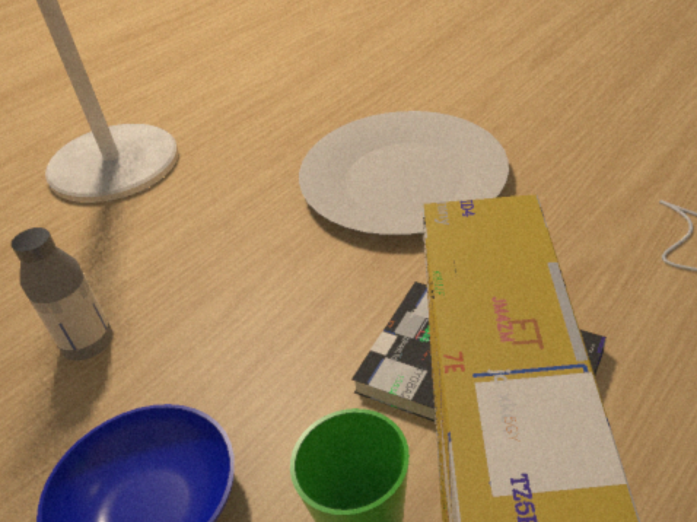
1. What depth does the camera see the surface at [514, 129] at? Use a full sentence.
The distance from the camera to the surface at [514, 129] is 89.2 cm.
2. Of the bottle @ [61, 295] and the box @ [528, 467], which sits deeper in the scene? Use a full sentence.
In this photo, of the bottle @ [61, 295] and the box @ [528, 467], the more distant one is the bottle.
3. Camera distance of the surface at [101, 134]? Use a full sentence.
The camera sees the surface at [101, 134] at a depth of 88.6 cm.
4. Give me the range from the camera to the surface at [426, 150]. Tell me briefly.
The surface at [426, 150] is at a depth of 87.0 cm.
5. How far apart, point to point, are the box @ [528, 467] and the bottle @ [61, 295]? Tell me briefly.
From the box @ [528, 467] to the bottle @ [61, 295] it is 51.0 cm.
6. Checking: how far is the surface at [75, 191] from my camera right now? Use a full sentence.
The camera sees the surface at [75, 191] at a depth of 86.9 cm.
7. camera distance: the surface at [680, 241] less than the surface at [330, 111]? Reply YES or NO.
YES
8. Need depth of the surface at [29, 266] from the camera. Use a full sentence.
Seen from the camera, the surface at [29, 266] lies at a depth of 62.3 cm.
